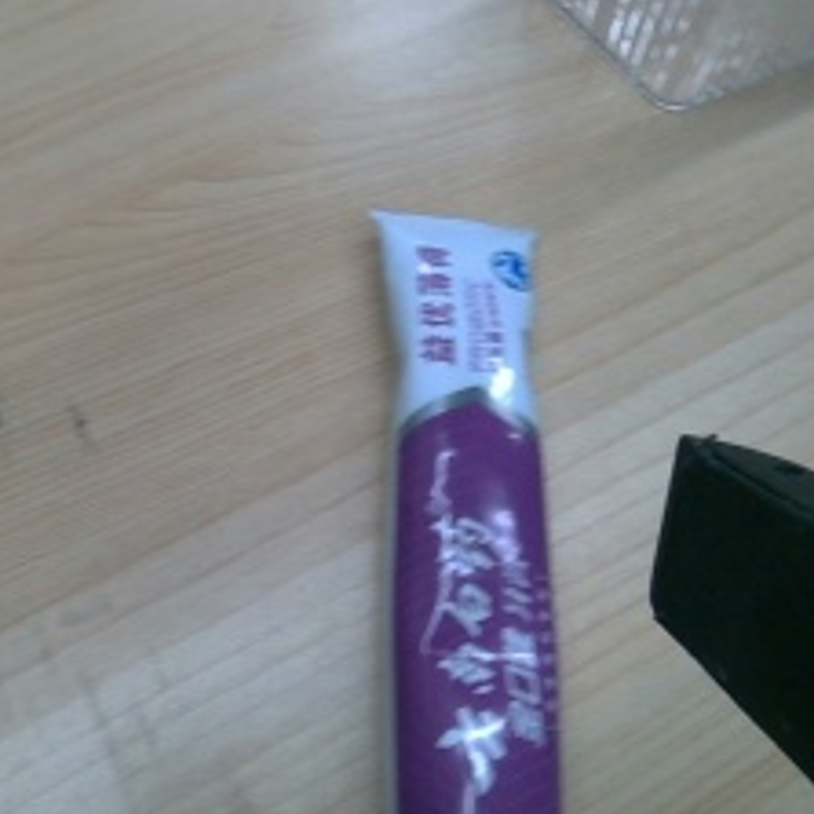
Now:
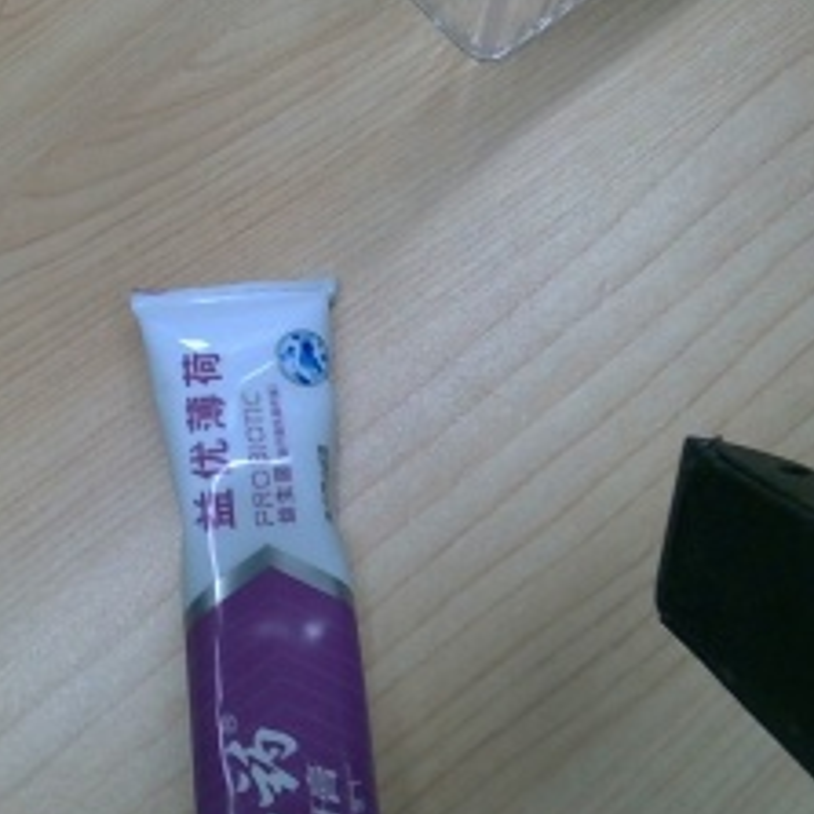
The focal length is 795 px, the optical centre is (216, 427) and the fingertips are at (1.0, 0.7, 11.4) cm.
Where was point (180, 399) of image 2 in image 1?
[411, 275]
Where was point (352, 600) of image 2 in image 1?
[540, 445]
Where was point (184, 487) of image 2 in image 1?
[411, 334]
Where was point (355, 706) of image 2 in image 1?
[542, 524]
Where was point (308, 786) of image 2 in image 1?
[501, 569]
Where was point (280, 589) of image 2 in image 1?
[484, 419]
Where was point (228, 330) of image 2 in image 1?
[454, 240]
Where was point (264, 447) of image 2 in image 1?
[480, 318]
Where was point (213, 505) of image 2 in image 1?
[438, 345]
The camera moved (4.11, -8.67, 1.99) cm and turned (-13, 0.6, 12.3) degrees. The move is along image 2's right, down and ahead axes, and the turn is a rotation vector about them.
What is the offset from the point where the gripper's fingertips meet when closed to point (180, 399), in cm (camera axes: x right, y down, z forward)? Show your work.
Match in image 1: (411, 275)
Lens distortion: small
Without the rotation = (411, 275) rotated by (13, -0.6, -12.3) degrees = (357, 36)
Disparity in y = 36 - 399 = -363 px
Pixels from centre = 36 - 427 = -391 px
Depth = (focal length · move down - pixels from centre · move ahead) / disparity = (795 · (-8.67) - (-391) · 1.99) / (-363) = (-6892.65 - (-778.09)) / (-363) = -6114.56 / (-363) = 16.8 cm
Right of the camera = (x - centre x) · depth / focal length = (180 - 216) · 16.8 / 795 = -0.8 cm
Down from the camera = (y - centre y) · depth / focal length = (399 - 427) · 16.8 / 795 = -0.6 cm
From the fingertips = (right, down, depth) - fingertips = (-0.8, -0.6, 16.8) - (1.0, 0.7, 11.4) = (-1.8, -1.3, 5.4) cm
Between the fingers? no
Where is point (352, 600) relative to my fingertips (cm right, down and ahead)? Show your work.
Match in image 1: (540, 445)
Lens distortion: small
Without the rotation = (540, 445) rotated by (13, -0.6, -12.3) degrees = (517, 193)
Disparity in y = 193 - 600 = -407 px
Pixels from centre = 193 - 427 = -234 px
Depth = (focal length · move down - pixels from centre · move ahead) / disparity = (795 · (-8.67) - (-234) · 1.99) / (-407) = (-6892.65 - (-465.66)) / (-407) = -6426.99 / (-407) = 15.8 cm
Right of the camera = (x - centre x) · depth / focal length = (352 - 216) · 15.8 / 795 = 2.7 cm
Down from the camera = (y - centre y) · depth / focal length = (600 - 427) · 15.8 / 795 = 3.4 cm
From the fingertips = (right, down, depth) - fingertips = (2.7, 3.4, 15.8) - (1.0, 0.7, 11.4) = (1.7, 2.7, 4.4) cm
Between the fingers? no
